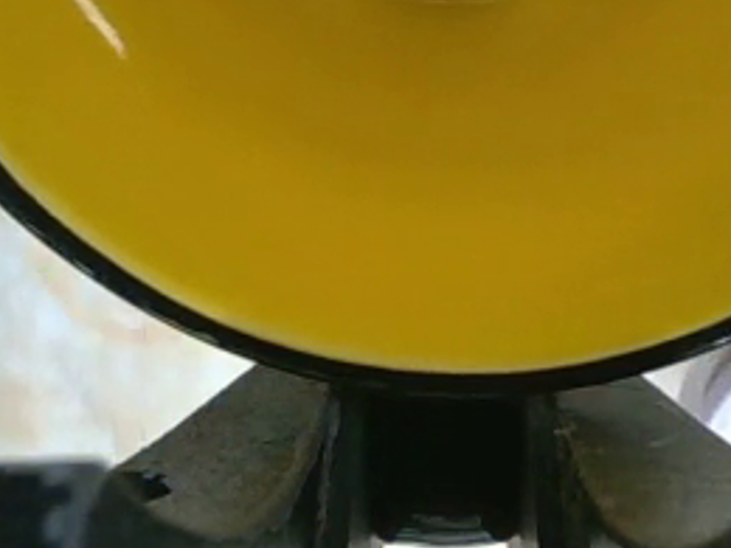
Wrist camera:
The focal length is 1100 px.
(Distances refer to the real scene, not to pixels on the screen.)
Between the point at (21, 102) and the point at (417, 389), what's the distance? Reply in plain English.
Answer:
The point at (21, 102) and the point at (417, 389) are 3.9 centimeters apart.
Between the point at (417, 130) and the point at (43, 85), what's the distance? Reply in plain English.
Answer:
The point at (417, 130) and the point at (43, 85) are 4.0 centimeters apart.
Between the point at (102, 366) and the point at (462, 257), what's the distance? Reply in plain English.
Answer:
The point at (102, 366) and the point at (462, 257) are 13.8 centimeters apart.
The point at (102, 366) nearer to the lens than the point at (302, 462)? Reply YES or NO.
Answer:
NO
